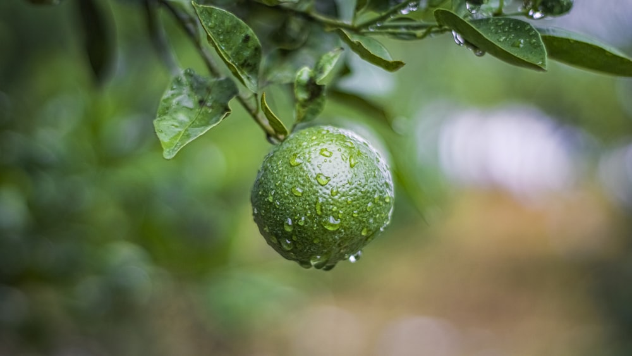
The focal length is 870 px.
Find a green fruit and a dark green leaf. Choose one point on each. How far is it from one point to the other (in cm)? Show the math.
Green fruit: pixel (322, 196), depth: about 33.6 cm
Dark green leaf: pixel (500, 38), depth: about 31.7 cm
Offset across the image: about 8.6 cm
Depth offset = 33.6 - 31.7 = 1.9 cm
Total distance = sqrt(offset across the image^2 + depth offset^2) = sqrt(8.6^2 + 1.9^2) = 8.8 cm
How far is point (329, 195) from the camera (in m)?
0.336
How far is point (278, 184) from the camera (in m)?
0.340
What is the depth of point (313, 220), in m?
0.335
